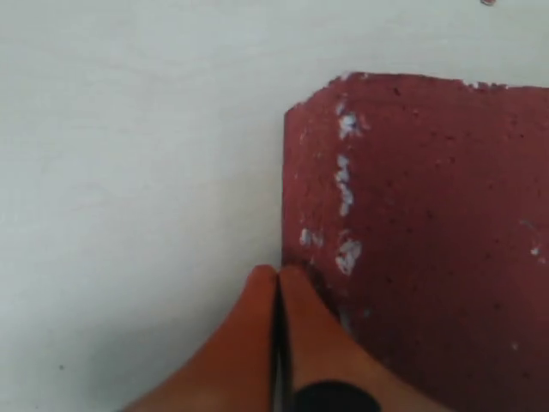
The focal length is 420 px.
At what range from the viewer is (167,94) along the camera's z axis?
144mm

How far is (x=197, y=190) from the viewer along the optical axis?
142 millimetres

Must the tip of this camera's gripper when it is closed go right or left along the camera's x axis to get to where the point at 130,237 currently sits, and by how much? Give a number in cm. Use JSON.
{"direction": "left", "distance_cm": 4.7}

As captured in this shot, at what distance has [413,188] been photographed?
0.11 meters

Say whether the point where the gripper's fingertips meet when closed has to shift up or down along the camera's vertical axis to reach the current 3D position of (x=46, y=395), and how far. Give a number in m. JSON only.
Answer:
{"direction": "down", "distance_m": 0.029}

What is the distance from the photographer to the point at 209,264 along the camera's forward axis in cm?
14.0

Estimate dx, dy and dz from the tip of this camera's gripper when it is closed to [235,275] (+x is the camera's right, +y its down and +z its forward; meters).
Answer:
(-0.014, -0.002, 0.022)

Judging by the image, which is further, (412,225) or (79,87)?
(79,87)

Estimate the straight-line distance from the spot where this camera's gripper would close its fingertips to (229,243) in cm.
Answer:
3.1

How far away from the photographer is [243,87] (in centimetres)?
15.1

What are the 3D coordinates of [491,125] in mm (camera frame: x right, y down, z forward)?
(59, -17, 116)

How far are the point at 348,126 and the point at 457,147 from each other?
31 mm

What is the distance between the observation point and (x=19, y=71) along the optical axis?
13.2 cm

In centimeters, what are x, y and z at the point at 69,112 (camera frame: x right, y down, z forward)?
(-6.4, -2.4, 13.5)

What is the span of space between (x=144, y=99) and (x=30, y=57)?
0.04 metres

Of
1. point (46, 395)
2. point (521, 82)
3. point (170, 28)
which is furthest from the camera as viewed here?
point (521, 82)

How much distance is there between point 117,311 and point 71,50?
84 millimetres

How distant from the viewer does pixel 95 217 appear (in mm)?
133

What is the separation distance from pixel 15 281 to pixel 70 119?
0.05m

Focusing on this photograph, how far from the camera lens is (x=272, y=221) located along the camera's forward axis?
5.79 inches

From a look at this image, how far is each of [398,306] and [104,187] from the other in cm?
9.4

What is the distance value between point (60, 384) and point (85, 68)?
3.81 inches

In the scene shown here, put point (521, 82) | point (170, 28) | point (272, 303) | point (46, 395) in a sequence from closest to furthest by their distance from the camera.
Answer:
point (272, 303) < point (46, 395) < point (170, 28) < point (521, 82)

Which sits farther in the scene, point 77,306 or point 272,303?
point 77,306

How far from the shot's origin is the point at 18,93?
0.430 feet

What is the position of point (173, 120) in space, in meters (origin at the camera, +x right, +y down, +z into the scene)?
(-0.034, -0.022, 0.143)

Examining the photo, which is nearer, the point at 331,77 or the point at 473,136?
the point at 473,136
